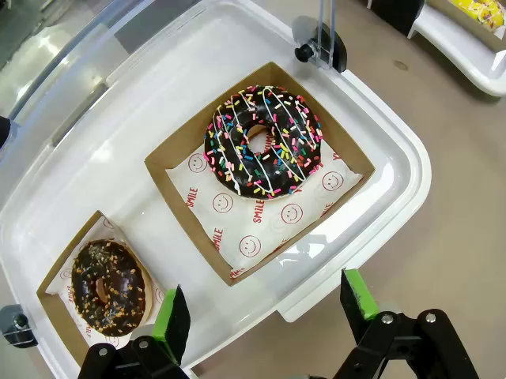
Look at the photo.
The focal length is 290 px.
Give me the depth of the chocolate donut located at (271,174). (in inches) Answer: 8 inches.
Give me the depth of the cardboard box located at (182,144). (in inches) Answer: 9 inches.
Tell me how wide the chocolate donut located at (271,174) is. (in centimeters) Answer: 9 centimeters.
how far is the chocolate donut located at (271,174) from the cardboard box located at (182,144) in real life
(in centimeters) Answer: 8 centimeters.
